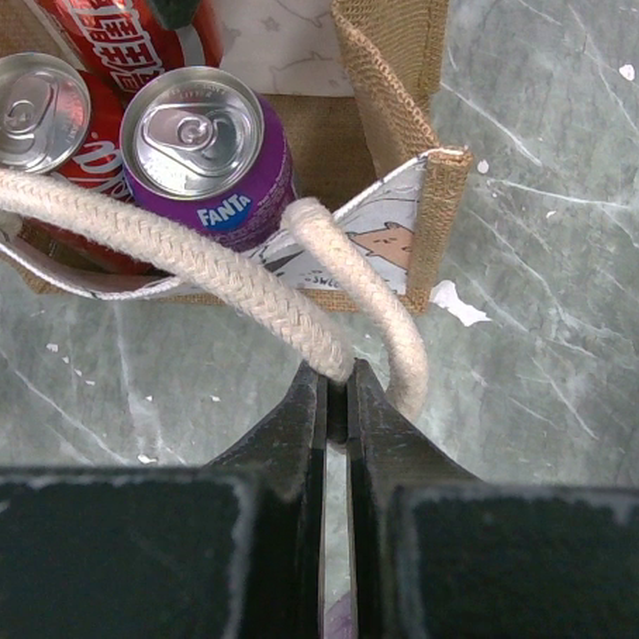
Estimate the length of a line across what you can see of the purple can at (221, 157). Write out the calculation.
Real span: about 7.1 cm
Edges: (126, 113), (294, 191)
Span in the image = sqrt((294 - 126)^2 + (191 - 113)^2) = 185 px
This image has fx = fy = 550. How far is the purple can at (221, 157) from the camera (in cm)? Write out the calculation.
Depth = focal length * real span / span in the image = 550 * 7.1 / 185 = 21.1 cm
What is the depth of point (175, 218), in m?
0.20
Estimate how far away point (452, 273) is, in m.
0.30
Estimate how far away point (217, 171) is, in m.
0.20
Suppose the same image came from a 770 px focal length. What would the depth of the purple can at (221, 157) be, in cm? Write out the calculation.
Depth = focal length * real span / span in the image = 770 * 7.1 / 185 = 29.6 cm
